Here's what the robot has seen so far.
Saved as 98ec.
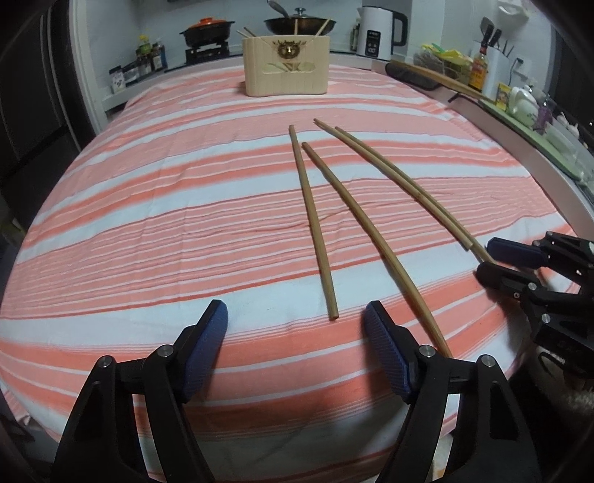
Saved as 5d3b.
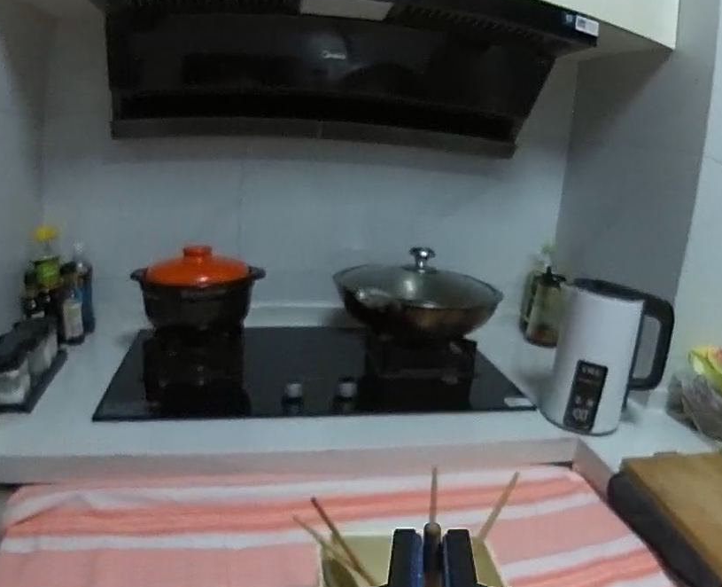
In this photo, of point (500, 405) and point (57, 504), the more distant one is point (500, 405).
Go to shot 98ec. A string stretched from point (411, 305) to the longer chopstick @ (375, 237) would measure 5.3 centimetres.
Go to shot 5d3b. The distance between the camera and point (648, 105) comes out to 100.2 centimetres.
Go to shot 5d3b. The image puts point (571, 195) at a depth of 129.4 centimetres.
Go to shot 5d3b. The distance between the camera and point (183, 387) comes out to 90.2 centimetres.
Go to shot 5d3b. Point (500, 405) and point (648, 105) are 71.1 centimetres apart.
